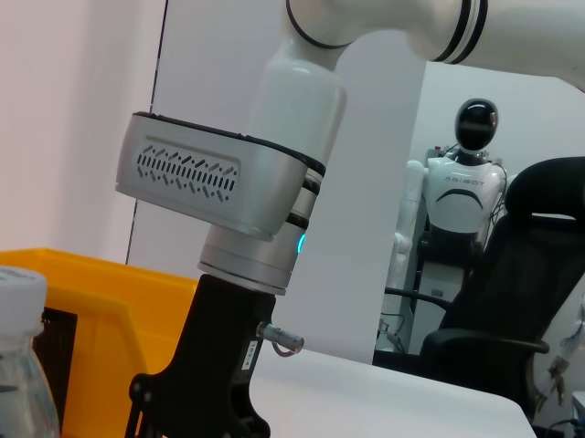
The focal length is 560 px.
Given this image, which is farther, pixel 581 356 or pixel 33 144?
pixel 581 356

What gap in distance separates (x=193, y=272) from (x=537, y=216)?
1343 millimetres

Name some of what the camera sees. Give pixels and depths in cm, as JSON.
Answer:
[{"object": "bottle cap", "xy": [19, 287], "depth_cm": 18.4}, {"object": "yellow bin", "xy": [91, 300], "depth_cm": 42.0}]

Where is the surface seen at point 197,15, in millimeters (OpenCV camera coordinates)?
(-132, -309, 838)

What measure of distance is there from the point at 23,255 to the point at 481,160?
76.46 inches

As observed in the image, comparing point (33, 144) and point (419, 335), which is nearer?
point (33, 144)

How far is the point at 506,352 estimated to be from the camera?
1404mm

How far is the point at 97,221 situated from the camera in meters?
0.787

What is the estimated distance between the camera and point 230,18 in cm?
82.8

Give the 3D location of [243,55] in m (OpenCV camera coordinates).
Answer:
(-0.063, -0.246, 0.826)

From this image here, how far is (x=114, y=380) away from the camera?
42.3cm

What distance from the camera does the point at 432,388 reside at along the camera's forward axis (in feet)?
2.364

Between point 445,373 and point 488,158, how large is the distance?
137.9 cm

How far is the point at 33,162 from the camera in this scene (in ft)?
2.136

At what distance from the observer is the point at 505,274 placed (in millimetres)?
1781

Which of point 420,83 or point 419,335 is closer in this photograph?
point 420,83

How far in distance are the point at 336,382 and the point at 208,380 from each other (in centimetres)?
37.8

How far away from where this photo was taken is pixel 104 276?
0.555m
